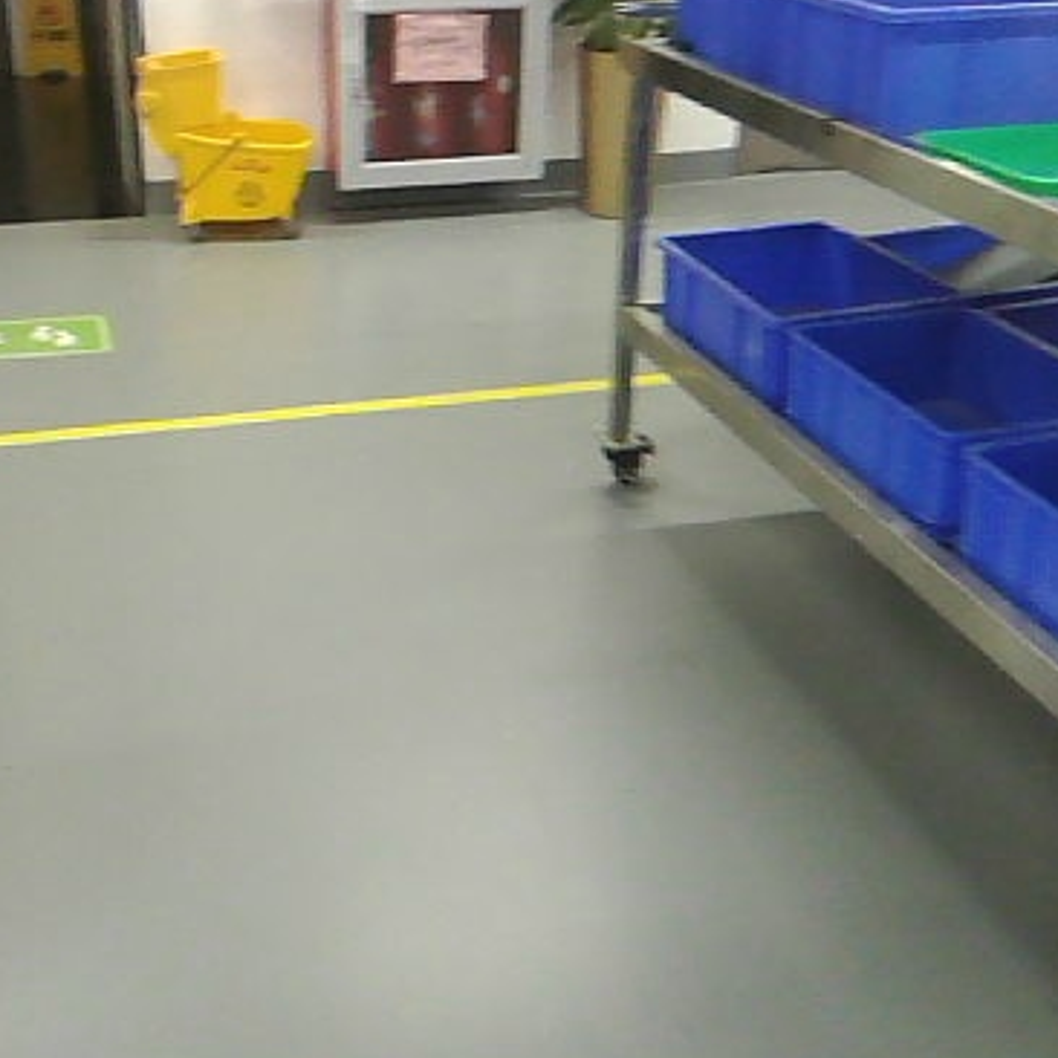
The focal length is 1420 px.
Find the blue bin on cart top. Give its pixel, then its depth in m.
(903, 39), 1.953 m
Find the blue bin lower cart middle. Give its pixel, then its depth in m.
(926, 385), 2.280 m
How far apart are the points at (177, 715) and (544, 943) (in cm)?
72.1
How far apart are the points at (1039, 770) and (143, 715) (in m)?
1.356
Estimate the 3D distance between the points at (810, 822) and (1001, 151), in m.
0.959
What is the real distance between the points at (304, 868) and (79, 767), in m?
0.418
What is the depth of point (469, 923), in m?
1.829
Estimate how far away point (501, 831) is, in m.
1.960
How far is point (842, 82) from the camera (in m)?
1.996
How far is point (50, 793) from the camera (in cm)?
205.3
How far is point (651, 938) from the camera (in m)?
1.784
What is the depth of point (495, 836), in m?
1.956
